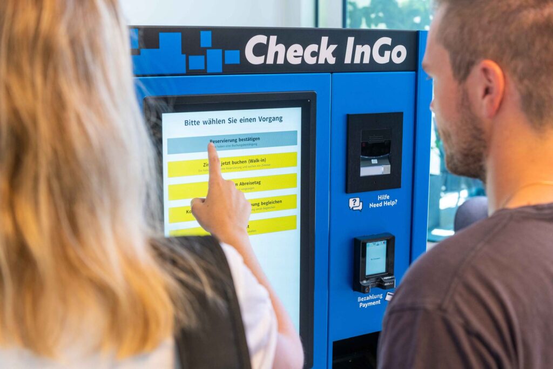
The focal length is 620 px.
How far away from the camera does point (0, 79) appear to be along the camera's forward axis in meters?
0.75

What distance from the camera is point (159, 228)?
1171mm

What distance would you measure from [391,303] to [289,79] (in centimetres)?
86

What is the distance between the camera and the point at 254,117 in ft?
5.44

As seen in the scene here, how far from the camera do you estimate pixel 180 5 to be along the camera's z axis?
3352 millimetres

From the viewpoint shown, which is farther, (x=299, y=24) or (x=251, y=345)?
(x=299, y=24)

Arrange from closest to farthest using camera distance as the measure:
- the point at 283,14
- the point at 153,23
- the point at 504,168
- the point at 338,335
the point at 504,168, the point at 338,335, the point at 153,23, the point at 283,14

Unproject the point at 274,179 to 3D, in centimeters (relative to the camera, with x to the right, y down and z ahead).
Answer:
(-1, -1, 171)

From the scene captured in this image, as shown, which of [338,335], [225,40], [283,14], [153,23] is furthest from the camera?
[283,14]

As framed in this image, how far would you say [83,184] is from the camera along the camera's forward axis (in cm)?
77

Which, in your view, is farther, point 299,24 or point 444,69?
point 299,24

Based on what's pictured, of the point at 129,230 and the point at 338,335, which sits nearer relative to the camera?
the point at 129,230

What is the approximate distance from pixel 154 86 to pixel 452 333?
953 millimetres

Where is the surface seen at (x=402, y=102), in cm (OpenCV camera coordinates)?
(38, -25, 188)

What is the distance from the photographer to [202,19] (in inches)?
137

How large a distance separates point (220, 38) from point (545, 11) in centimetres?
79

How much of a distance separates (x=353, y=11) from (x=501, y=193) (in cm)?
320

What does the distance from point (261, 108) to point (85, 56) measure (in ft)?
2.99

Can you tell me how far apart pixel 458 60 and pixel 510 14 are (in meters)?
0.12

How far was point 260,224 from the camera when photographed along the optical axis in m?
1.72

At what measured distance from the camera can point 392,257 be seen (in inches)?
76.1

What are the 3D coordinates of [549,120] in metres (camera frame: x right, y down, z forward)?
(0.47, -0.11, 1.07)

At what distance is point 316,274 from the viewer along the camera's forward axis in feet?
5.97
